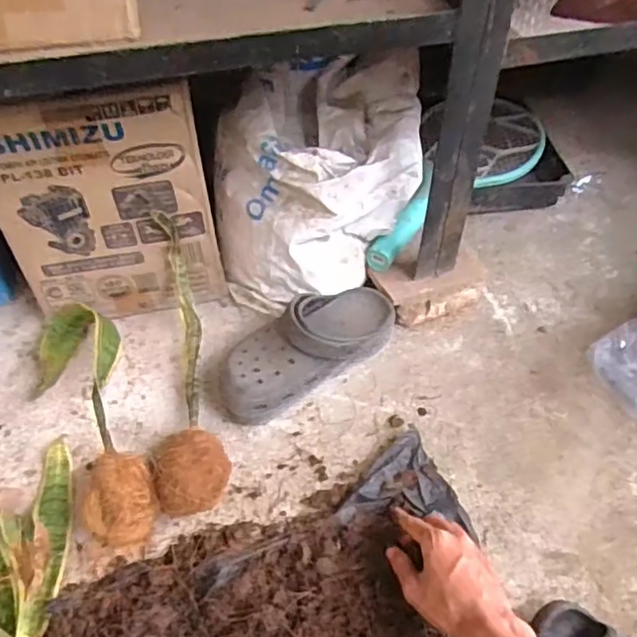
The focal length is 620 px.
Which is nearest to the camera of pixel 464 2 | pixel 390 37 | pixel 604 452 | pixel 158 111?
pixel 464 2

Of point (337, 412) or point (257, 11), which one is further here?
point (337, 412)

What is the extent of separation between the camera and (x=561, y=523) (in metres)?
0.642

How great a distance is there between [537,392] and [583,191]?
446 mm

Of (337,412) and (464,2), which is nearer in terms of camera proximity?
(464,2)

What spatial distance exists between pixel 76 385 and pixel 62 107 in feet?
1.107

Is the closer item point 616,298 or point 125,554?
point 125,554

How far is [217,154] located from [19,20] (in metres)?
0.348

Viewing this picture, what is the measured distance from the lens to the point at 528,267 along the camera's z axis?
0.891 metres

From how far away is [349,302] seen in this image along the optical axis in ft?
2.625

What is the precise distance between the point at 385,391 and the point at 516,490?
184 mm

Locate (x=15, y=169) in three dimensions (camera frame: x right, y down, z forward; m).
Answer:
(-0.314, -0.155, 0.640)

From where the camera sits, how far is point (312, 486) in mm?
666

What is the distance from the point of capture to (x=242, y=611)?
568mm

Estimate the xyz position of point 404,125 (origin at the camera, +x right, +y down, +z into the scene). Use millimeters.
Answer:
(105, -237, 757)

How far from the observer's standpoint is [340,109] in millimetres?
762

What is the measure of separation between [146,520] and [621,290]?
683mm

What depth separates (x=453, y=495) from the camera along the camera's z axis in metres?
0.664

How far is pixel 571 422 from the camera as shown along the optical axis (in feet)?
2.354

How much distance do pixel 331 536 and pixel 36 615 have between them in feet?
0.949

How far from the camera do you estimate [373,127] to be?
0.790m

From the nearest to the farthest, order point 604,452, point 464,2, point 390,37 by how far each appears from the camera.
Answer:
point 464,2 → point 604,452 → point 390,37

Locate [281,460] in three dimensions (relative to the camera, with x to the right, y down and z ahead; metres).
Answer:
(-0.041, 0.157, 0.682)
